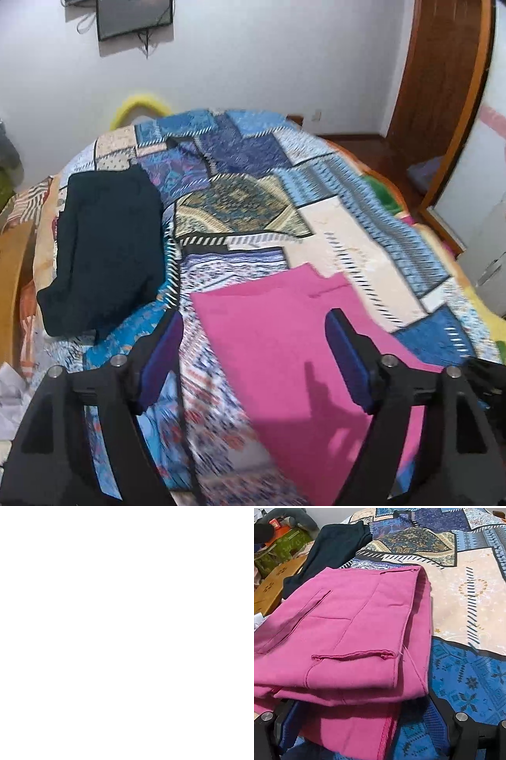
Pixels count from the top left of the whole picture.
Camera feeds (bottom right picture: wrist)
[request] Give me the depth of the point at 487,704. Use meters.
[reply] 0.115 meters.
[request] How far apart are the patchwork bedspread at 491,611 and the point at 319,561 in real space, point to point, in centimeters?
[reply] 46.8 centimeters.
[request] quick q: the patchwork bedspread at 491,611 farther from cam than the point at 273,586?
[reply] Nope.
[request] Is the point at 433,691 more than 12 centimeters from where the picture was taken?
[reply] Nope.
